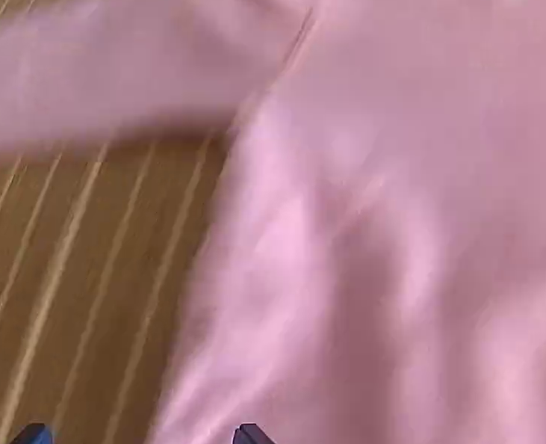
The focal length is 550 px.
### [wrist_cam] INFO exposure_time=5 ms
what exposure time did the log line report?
The log reported an exposure time of 5 ms.

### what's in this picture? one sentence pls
A pink long-sleeved garment is lying on a brown surface with pale stripes.

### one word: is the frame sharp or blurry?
Blurry

### Please compute the straight-line distance between the soft pink knit sweater at (482,205) and point (23,196). Reply in plain English.
Straight-line distance, the soft pink knit sweater at (482,205) to point (23,196): 22.5 cm.

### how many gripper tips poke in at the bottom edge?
Two tips

### Ranking the soft pink knit sweater at (482,205) and point (65,182) by distance from the camera, which comes out farther? Answer in a sentence.
Of the soft pink knit sweater at (482,205) and point (65,182), the more distant from the viewpoint is point (65,182).

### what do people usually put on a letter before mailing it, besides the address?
A postage stamp

